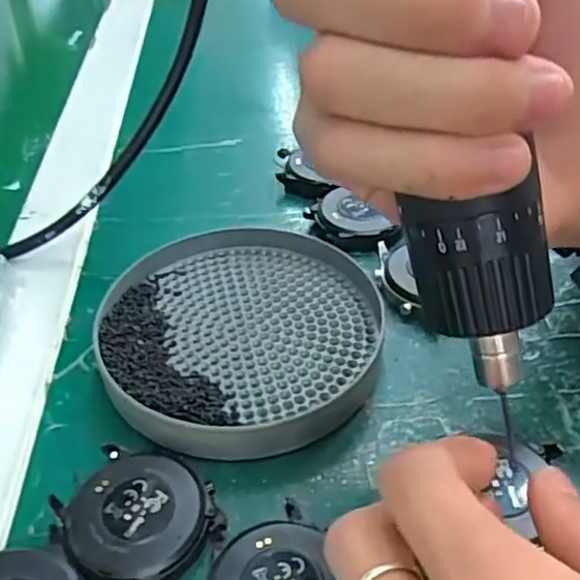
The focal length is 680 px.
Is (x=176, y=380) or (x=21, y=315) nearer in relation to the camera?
(x=176, y=380)

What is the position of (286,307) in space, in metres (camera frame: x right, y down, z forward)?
(-0.001, 0.007, 0.289)

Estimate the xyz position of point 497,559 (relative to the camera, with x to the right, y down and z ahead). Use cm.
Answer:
(3.9, 5.0, 12.7)

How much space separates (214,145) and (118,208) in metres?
0.081

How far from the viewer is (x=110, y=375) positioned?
0.249m

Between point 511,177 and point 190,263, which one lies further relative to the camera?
point 190,263

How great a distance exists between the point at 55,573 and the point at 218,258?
0.154 m

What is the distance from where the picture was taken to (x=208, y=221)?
351 millimetres

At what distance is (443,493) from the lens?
5.84 inches

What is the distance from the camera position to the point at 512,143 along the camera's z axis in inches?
5.72

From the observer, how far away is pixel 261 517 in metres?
0.227

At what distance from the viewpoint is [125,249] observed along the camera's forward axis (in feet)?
1.108

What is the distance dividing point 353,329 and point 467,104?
150 mm

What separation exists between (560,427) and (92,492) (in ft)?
0.546

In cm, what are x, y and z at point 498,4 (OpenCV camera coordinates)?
(4.1, -5.7, 13.5)

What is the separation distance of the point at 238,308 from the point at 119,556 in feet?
0.380

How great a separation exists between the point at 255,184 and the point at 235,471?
0.611 ft

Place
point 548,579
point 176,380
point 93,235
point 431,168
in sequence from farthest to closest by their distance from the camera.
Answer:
point 93,235 → point 176,380 → point 431,168 → point 548,579

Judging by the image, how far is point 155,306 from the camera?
0.290m

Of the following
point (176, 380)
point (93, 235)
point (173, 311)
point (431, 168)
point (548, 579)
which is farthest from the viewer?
point (93, 235)

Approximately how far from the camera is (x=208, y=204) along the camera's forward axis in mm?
363

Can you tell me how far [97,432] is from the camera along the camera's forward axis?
0.821ft
